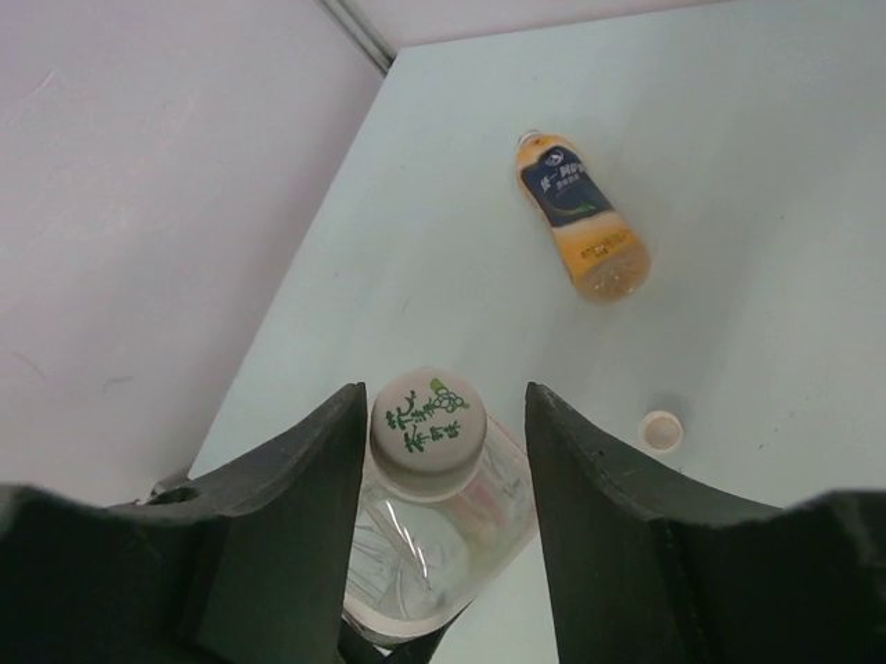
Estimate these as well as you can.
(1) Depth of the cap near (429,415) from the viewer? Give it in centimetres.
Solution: 13.6 cm.
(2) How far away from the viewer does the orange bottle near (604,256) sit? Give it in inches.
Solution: 17.3 in.
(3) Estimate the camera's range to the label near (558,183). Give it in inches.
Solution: 19.5 in.
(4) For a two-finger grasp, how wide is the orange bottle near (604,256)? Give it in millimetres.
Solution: 54 mm.
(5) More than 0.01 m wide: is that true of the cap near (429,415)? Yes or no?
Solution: Yes.
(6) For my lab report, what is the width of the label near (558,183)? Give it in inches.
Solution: 1.9 in.
